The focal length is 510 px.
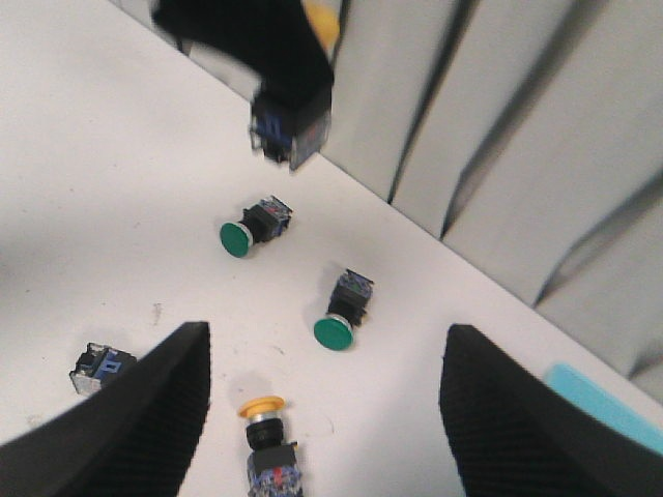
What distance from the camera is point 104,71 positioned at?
0.627m

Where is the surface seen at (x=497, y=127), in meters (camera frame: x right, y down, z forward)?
(0.166, -0.106, 0.500)

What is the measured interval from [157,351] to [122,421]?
0.080 ft

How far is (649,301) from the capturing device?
488mm

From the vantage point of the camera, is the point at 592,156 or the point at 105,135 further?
the point at 105,135

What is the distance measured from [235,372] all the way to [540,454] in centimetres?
40.7

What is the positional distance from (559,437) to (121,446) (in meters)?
0.059

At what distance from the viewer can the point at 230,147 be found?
608 mm

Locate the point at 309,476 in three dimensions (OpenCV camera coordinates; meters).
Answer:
(-0.015, 0.193, 0.413)

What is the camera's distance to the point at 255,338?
47.9 centimetres

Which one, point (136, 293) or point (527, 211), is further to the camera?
point (527, 211)

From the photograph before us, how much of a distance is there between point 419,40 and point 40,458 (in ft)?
1.614

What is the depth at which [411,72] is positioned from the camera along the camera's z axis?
1.689 feet

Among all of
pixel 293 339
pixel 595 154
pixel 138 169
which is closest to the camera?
pixel 595 154

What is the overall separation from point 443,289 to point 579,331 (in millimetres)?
153

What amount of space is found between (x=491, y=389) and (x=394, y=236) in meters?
0.527

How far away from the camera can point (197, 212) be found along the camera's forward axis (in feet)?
1.744

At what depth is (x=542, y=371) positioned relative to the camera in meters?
0.545

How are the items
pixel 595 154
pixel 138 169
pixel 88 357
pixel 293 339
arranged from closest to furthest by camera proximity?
pixel 88 357 → pixel 595 154 → pixel 293 339 → pixel 138 169

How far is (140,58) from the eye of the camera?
66.3 centimetres

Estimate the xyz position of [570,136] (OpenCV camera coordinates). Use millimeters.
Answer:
(208, -86, 441)

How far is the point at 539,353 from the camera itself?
55.7 centimetres

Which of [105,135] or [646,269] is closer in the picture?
[646,269]
